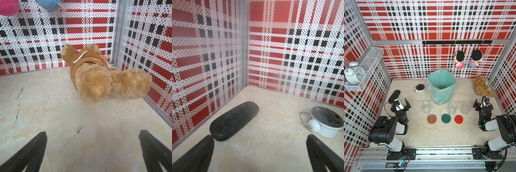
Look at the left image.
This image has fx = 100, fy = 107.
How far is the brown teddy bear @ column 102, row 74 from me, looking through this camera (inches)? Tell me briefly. It's roughly 6 inches from the lens.
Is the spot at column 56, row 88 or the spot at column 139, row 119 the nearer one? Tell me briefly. The spot at column 139, row 119.
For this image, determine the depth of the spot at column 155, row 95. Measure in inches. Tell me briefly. It's 13 inches away.
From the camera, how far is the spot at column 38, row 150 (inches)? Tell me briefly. 3 inches or so.
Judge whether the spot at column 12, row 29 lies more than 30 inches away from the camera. No
